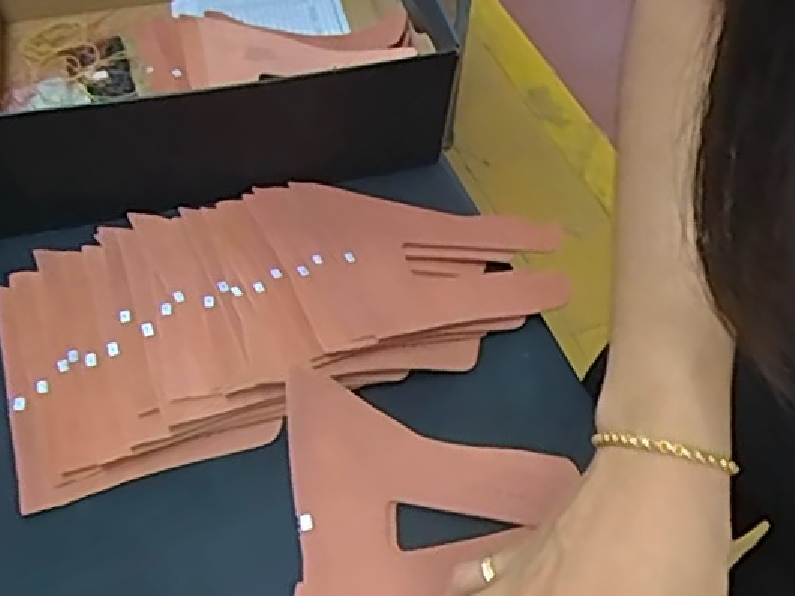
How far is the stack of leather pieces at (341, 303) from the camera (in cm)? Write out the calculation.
Opposite edges: (8, 395), (557, 228)
Actual span ≈ 37.2 cm
Span in the image = √((557 - 8)² + (395 - 228)²) = 574 px
Focal length ≈ 840 px
Distance from the camera = focal length · actual span / span in the image = 840 · 37.2 / 574 = 54.4 cm
